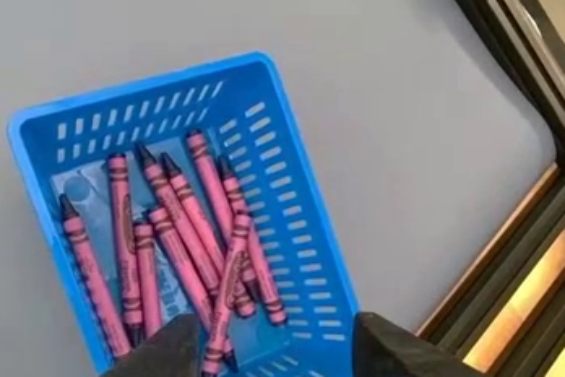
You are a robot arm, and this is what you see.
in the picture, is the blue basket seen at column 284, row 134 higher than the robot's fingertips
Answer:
Yes
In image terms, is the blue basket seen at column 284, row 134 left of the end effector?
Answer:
No
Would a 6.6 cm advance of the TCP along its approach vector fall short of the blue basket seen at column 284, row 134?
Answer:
Yes
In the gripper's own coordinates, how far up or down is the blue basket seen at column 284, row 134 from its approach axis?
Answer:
Up 2.3 cm
